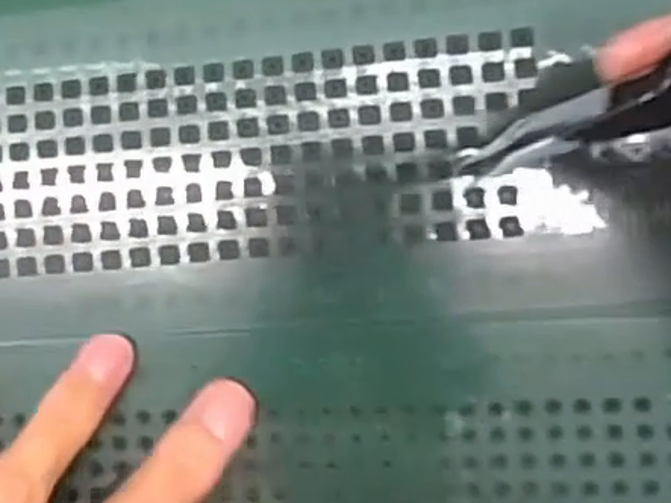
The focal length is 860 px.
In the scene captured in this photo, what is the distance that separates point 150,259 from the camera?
0.20 meters

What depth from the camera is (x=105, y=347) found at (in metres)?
0.19

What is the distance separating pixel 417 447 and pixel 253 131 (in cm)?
9.0

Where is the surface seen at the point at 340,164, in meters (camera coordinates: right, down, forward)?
(0.000, -0.021, 0.203)

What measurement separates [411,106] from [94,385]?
96mm

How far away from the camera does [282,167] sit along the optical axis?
202 mm

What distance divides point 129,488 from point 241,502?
0.102ft

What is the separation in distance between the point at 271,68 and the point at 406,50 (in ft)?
0.10

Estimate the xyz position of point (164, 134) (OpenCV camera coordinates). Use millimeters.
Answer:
(-41, -28, 201)

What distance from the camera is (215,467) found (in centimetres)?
19.1

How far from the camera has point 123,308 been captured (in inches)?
7.91

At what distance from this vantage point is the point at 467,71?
20.4cm

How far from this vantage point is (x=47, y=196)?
0.656 feet

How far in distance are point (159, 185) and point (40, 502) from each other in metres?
0.07

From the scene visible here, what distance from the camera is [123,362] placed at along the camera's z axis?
7.72 inches

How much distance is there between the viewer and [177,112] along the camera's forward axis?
0.659ft

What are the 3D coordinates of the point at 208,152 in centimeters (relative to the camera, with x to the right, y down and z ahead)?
(-3.1, -2.4, 20.1)
